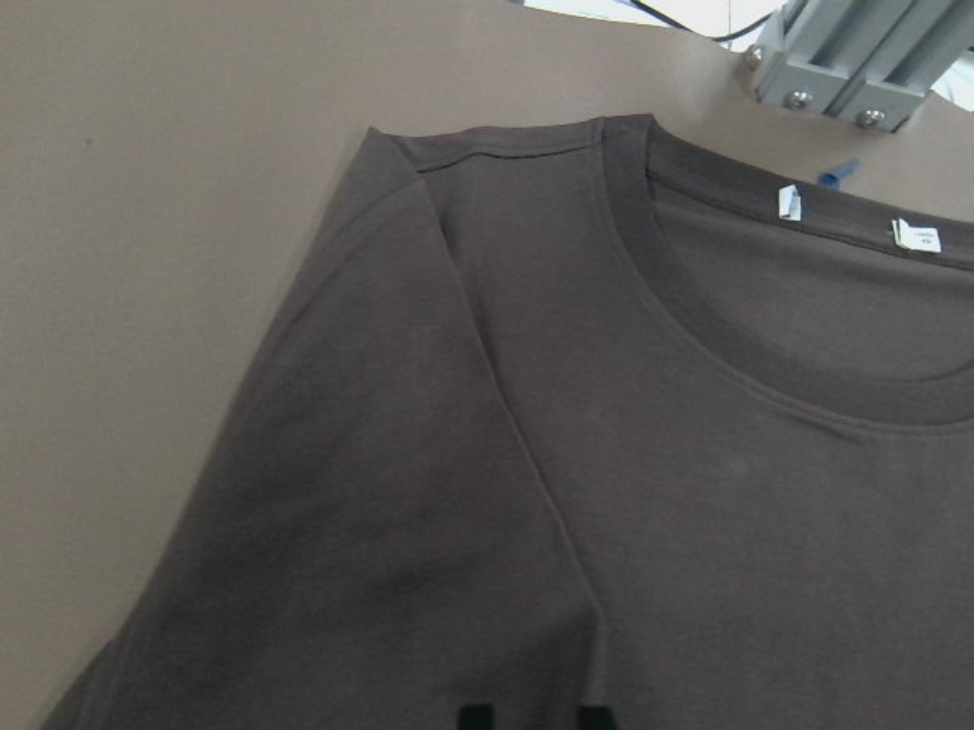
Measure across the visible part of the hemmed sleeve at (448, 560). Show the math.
Physical size ~ 13.2 cm
Edge pixels: (218, 434), (601, 644)
Apparent size = sqrt((601 - 218)**2 + (644 - 434)**2) = 437 px
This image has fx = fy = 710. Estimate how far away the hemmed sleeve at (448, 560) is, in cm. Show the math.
Depth = focal length * physical size / apparent size = 710 * 13.2 / 437 = 21.4 cm
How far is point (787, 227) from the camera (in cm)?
28.4
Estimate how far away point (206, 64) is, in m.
0.27
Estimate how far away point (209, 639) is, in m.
0.20
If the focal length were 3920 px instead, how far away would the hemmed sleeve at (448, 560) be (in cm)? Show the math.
Depth = focal length * physical size / apparent size = 3920 * 13.2 / 437 = 118.4 cm
